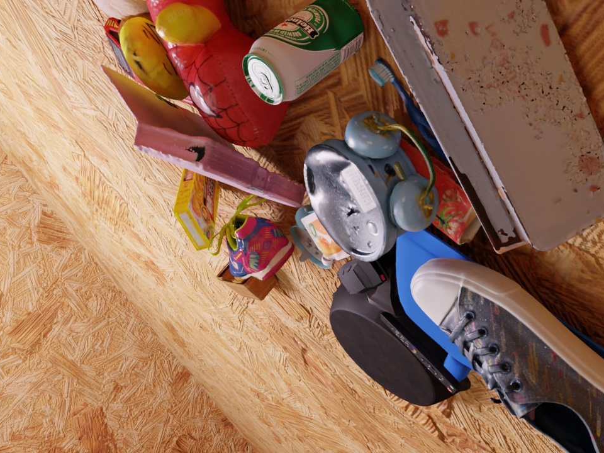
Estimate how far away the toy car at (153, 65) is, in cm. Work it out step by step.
Edges: (145, 14), (191, 105)
Actual size ≈ 12.6 cm
Apparent size = √((191 - 145)² + (105 - 14)²) = 102 px
Focal length ≈ 580 px
Distance = focal length · actual size / apparent size = 580 · 12.6 / 102 = 71.6 cm
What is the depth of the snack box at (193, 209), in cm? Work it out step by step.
Edges: (207, 177), (197, 249)
Actual size ≈ 10.9 cm
Apparent size = √((207 - 197)² + (249 - 177)²) = 73 px
Distance = focal length · actual size / apparent size = 580 · 10.9 / 73 = 86.6 cm
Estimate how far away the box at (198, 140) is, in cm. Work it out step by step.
Edges: (112, 84), (305, 189)
Actual size ≈ 24.9 cm
Apparent size = √((305 - 112)² + (189 - 84)²) = 220 px
Distance = focal length · actual size / apparent size = 580 · 24.9 / 220 = 65.6 cm
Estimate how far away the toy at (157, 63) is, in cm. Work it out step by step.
Edges: (132, 17), (175, 99)
Actual size ≈ 9.8 cm
Apparent size = √((175 - 132)² + (99 - 17)²) = 93 px
Distance = focal length · actual size / apparent size = 580 · 9.8 / 93 = 61.1 cm
